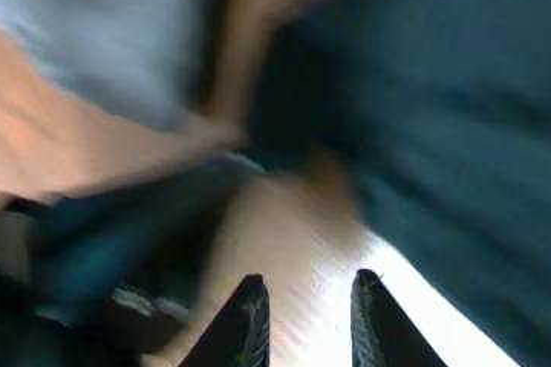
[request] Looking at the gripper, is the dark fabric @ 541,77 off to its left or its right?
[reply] right
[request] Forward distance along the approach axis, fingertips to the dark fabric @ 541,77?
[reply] 104 millimeters
